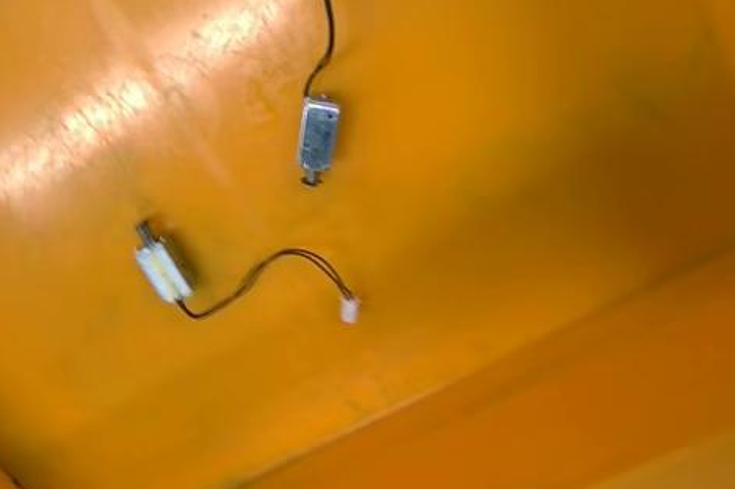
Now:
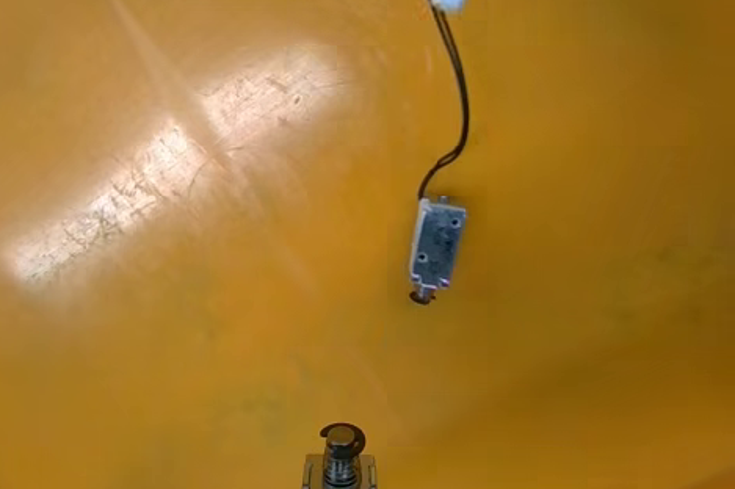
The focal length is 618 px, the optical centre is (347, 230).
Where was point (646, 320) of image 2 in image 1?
[491, 200]
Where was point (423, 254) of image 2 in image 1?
[308, 143]
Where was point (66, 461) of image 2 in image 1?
[29, 323]
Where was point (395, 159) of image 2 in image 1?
[287, 67]
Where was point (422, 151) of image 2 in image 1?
[308, 60]
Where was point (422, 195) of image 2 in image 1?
[306, 94]
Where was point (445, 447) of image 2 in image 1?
[337, 307]
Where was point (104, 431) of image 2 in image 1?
[59, 297]
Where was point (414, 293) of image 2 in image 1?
[305, 178]
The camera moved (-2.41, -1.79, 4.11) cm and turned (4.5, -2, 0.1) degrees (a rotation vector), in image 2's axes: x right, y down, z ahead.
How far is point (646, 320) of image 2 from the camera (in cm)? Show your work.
In image 1: (491, 200)
Lens distortion: small
Corrected for the turn = (491, 200) rotated by (-4.5, 2, -0.1) degrees = (514, 248)
Shift in x = 514 - 646 = -132 px
Pixels from centre = 514 - 347 = 167 px
Depth = (focal length × move right - pixels from centre × move ahead) / shift = (618 × (-2.41) - 167 × 4.11) / (-132) = (-1489.38 - 686.37) / (-132) = -2175.75 / (-132) = 16.5 cm
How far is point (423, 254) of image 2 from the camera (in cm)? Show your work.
In image 1: (308, 143)
Lens distortion: small
Corrected for the turn = (308, 143) rotated by (-4.5, 2, -0.1) degrees = (330, 192)
Shift in x = 330 - 423 = -93 px
Pixels from centre = 330 - 347 = -17 px
Depth = (focal length × move right - pixels from centre × move ahead) / shift = (618 × (-2.41) - (-17) × 4.11) / (-93) = (-1489.38 - (-69.87)) / (-93) = -1419.51 / (-93) = 15.3 cm
